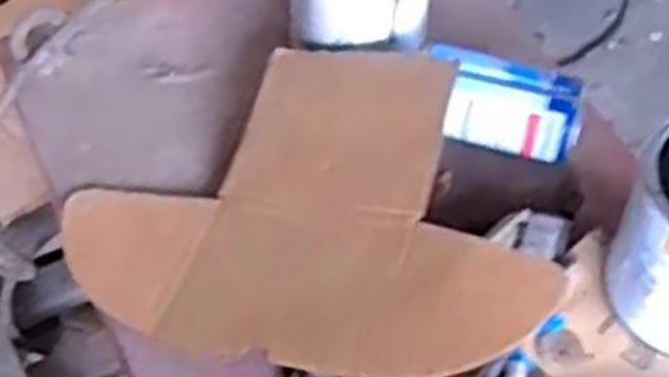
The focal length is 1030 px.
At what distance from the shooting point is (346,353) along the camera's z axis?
0.649 m

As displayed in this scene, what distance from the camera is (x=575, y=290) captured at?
2.313ft

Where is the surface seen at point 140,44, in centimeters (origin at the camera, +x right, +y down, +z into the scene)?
(-16.1, -12.0, 86.0)

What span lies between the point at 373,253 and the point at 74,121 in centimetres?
27.9

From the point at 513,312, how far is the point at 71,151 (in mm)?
368

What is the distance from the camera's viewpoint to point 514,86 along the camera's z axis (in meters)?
0.728

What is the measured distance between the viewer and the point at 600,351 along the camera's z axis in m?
0.680

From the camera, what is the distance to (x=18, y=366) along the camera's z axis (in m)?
1.421

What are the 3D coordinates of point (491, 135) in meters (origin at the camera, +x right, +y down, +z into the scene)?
(0.115, -0.039, 0.749)

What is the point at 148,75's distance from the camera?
33.22 inches

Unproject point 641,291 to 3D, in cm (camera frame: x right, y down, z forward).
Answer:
(19.7, 6.6, 66.0)

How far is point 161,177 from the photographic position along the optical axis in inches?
30.55

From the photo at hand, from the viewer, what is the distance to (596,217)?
0.742 m

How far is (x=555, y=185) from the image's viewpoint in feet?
2.475

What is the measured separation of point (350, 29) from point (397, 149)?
12.7cm

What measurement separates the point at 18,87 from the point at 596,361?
485 millimetres

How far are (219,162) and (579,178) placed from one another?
0.270 m

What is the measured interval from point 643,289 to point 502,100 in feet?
0.557
